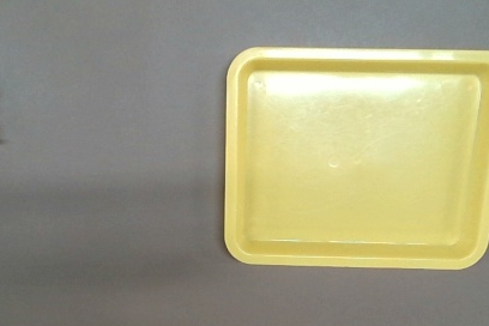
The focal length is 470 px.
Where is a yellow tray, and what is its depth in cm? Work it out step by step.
Position in the image: (364, 151)
Edges: (366, 266), (371, 49)
Size in the image = sqrt((371 - 366)**2 + (266 - 49)**2) = 217 px
Actual size ~ 26.2 cm
Depth = focal length * actual size / size in the image = 470 * 26.2 / 217 = 56.7 cm
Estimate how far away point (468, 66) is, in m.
0.53
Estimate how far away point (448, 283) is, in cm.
61.8
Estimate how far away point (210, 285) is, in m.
0.64
